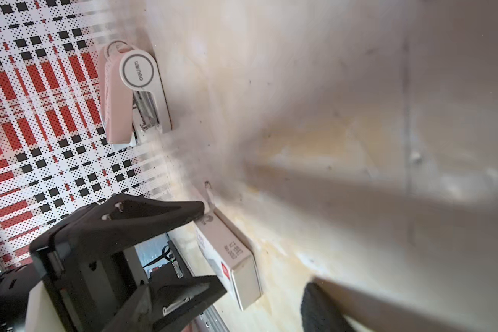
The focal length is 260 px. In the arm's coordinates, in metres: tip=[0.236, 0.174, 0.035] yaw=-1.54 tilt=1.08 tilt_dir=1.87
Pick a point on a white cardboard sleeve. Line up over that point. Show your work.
White cardboard sleeve: pixel (229, 256)
Going straight down, the gripper lands at: (288, 261)
Gap right in the image ≈ -0.030 m
Gap up in the image ≈ -0.032 m
Image right, in the arm's axes = (cos(yaw), sin(yaw)) = (cos(-1.54), sin(-1.54)) = (0.031, -1.000)
Image up, in the arm's axes = (-sin(yaw), cos(yaw)) = (1.000, 0.031)
Move = gap right · image right + gap up · image up = -0.030 · (0.031, -1.000) + (-0.032) · (1.000, 0.031) = (-0.033, 0.029) m
Goal = tip + move = (0.236, 0.174) + (-0.033, 0.029) = (0.203, 0.203) m
Length of the move = √((-0.033)² + 0.029²) = 0.044 m
Lined up before moving (within 0.02 m)? 0.044 ≥ 0.02, so no
